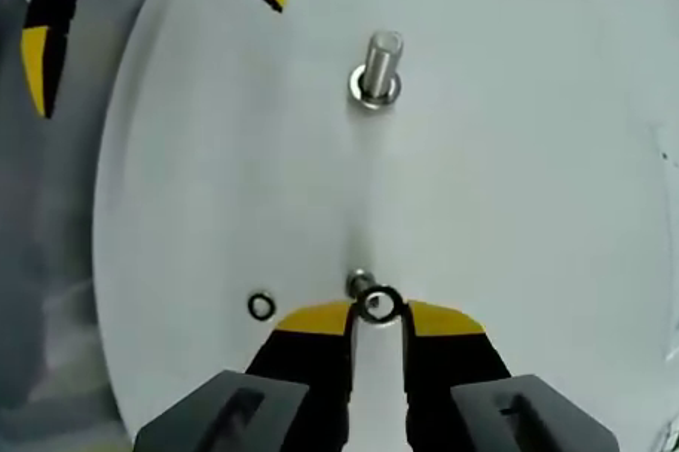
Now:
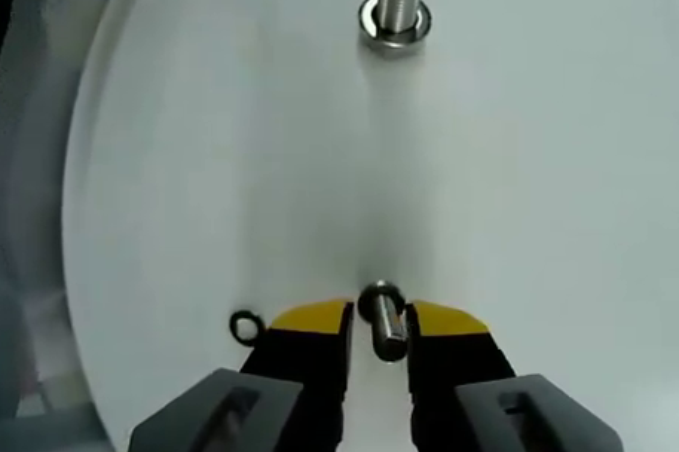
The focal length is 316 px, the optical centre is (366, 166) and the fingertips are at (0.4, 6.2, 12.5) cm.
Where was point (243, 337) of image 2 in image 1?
[259, 314]
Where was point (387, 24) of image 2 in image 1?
[368, 90]
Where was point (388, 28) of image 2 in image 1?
[369, 93]
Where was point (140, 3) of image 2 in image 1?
[161, 40]
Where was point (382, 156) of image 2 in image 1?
[362, 187]
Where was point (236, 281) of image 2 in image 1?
[246, 276]
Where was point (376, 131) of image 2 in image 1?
[358, 169]
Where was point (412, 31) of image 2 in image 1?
[386, 97]
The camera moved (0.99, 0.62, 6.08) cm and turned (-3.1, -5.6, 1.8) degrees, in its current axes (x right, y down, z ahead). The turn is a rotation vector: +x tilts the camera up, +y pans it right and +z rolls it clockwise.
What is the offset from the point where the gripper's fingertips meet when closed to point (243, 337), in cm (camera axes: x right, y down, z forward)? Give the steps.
In image 1: (259, 314)
Lens distortion: significant, but it mostly cancels in the depth
Corrected for the turn = (259, 314) rotated by (3.1, 5.6, -1.8) degrees = (299, 293)
Parallax in x = 299 − 243 = 56 px
Pixels from centre = 299 − 366 = -67 px
Depth = (focal length × move right − pixels from centre × move ahead) ÷ parallax = (316 × 0.99 − (-67) × 6.08) ÷ 56 = (312.84 − (-407.36)) ÷ 56 = 720.2 ÷ 56 = 12.9 cm
Right of the camera ≈ -6.0 cm
Down from the camera ≈ 8.3 cm
Offset = (right, down, depth) − fingertips = (-6.0, 8.3, 12.9) − (0.4, 6.2, 12.5) = (-6.4, 2.1, 0.4) cm
Between the fingers? no
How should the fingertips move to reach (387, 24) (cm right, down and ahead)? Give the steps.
In image 1: (368, 90)
Lens distortion: too large to triangulate
Depth ≈ 13.7 cm
Right of the camera ≈ 1.0 cm
Down from the camera ≈ -6.6 cm
Offset = (right, down, depth) − fingertips = (1.0, -6.6, 13.7) − (0.4, 6.2, 12.5) = (0.6, -12.8, 1.2) cm
Between the fingers? no
